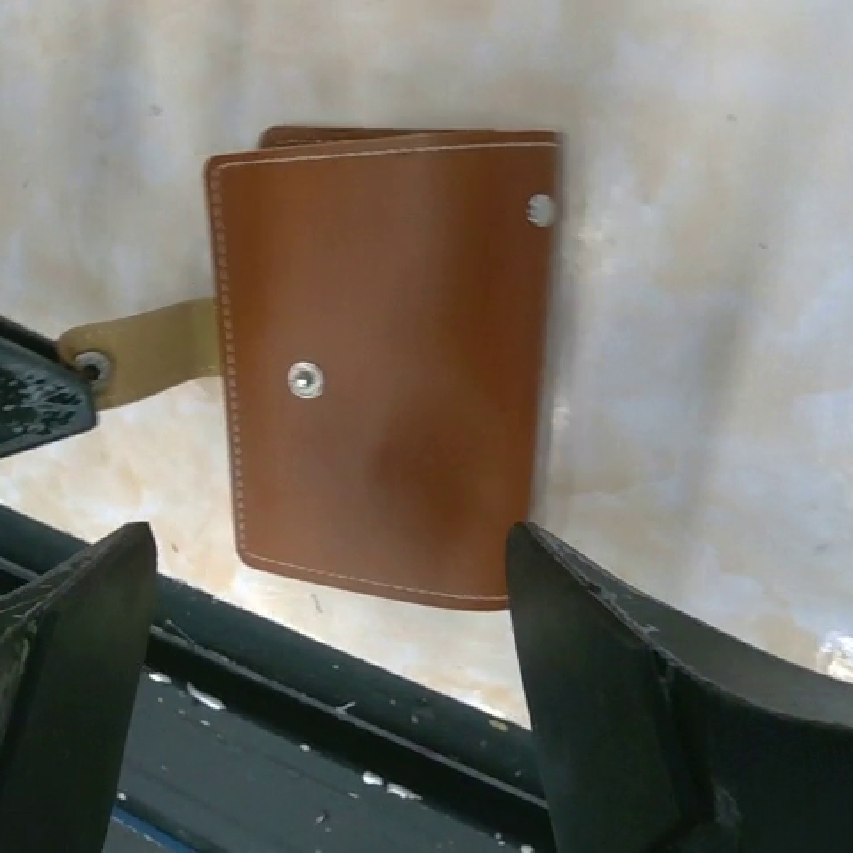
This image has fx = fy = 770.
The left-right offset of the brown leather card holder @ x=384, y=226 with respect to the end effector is 0.01 meters right.
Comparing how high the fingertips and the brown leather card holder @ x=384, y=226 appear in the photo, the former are lower.
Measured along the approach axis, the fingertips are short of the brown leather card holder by 0.06 meters.
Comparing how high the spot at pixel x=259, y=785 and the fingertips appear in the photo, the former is lower.
